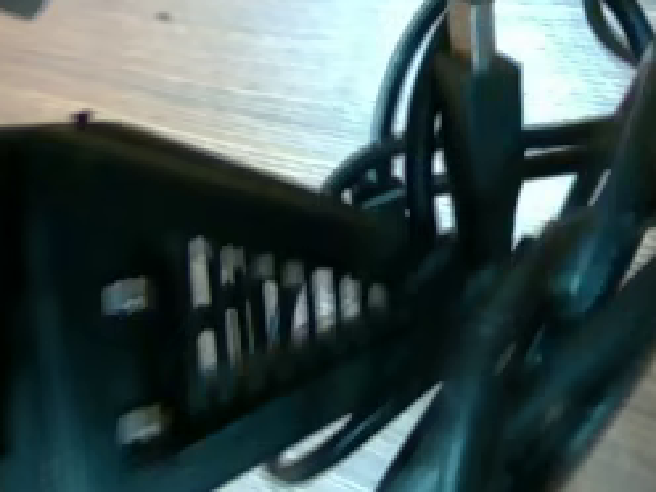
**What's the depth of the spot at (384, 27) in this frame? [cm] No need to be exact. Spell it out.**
thirty-four centimetres

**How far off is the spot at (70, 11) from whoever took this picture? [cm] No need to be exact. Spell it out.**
forty-seven centimetres

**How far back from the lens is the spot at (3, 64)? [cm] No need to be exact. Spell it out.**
fifty-one centimetres

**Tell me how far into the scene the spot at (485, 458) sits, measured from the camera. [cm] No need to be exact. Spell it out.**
nine centimetres

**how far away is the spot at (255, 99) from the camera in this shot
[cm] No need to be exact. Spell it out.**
thirty-eight centimetres

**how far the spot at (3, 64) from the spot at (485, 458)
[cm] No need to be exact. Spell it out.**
forty-eight centimetres

